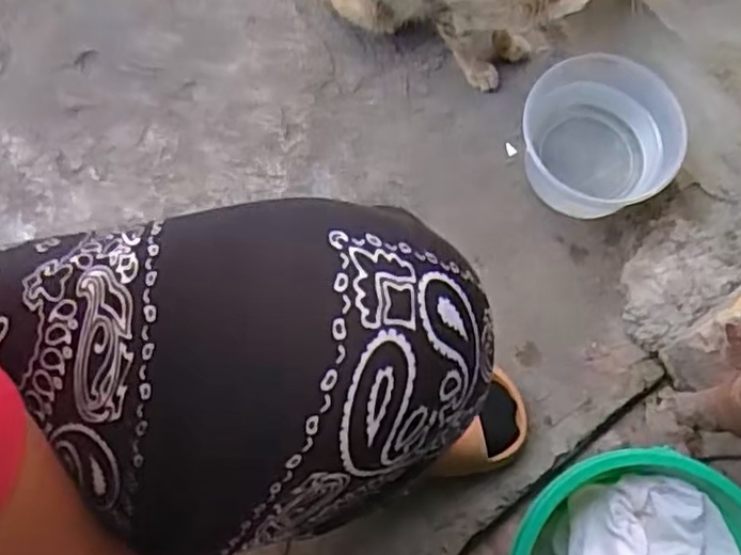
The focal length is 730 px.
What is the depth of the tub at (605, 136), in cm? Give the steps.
Edge pixels: (522, 133), (688, 134)
Physical span ≈ 15.6 cm
Span in the image = sqrt((688 - 522)^2 + (134 - 133)^2) = 166 px
Distance = focal length * physical span / span in the image = 730 * 15.6 / 166 = 68.6 cm
